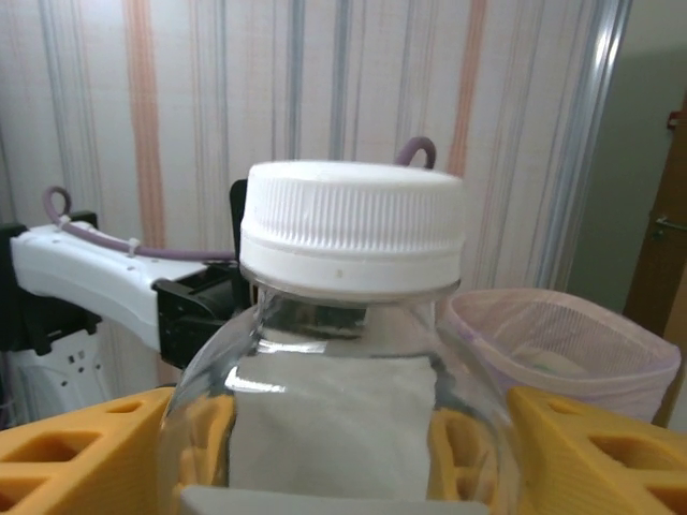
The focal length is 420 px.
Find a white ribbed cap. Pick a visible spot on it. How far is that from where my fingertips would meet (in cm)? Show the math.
Where the fingertips would meet: at (344, 407), depth ≈ 9.4 cm
White ribbed cap: at (353, 227), depth ≈ 8.1 cm
Ahead = object depth − fingertip depth = 8.1 − 9.4 = -1.3 cm
Right of the fingertips ≈ 0.2 cm
Down from the fingertips ≈ -3.9 cm
Total distance = √(ahead² + right² + down²) = √((-1.3)² + 0.2² + (-3.9)²) = 4.1 cm
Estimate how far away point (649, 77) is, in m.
1.992
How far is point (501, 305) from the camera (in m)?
0.686
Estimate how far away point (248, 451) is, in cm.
8.2
